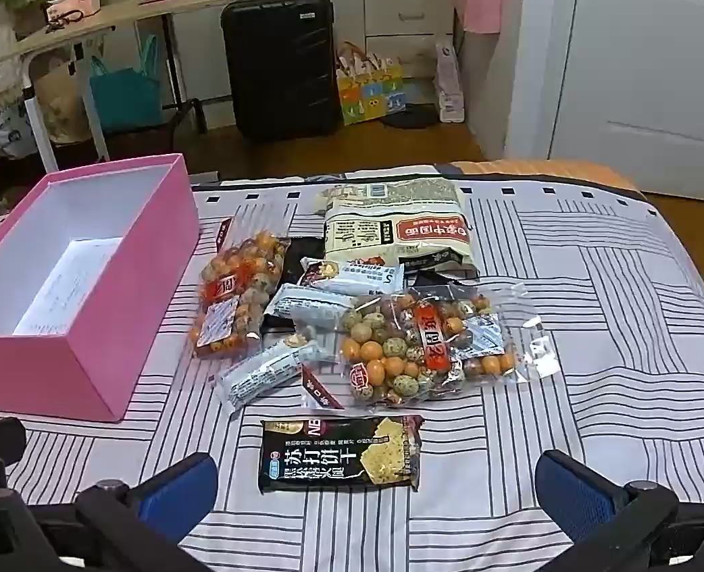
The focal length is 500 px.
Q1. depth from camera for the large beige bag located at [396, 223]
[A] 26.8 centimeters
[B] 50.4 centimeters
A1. B

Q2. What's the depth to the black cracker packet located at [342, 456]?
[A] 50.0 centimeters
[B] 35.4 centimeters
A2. B

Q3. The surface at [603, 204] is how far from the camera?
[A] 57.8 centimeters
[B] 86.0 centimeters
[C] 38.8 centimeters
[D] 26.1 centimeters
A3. A

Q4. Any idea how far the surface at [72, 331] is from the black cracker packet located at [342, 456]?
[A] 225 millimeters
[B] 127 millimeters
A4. A

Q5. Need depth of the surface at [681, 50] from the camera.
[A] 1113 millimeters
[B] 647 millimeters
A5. A

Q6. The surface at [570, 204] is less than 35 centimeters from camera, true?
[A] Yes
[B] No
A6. B

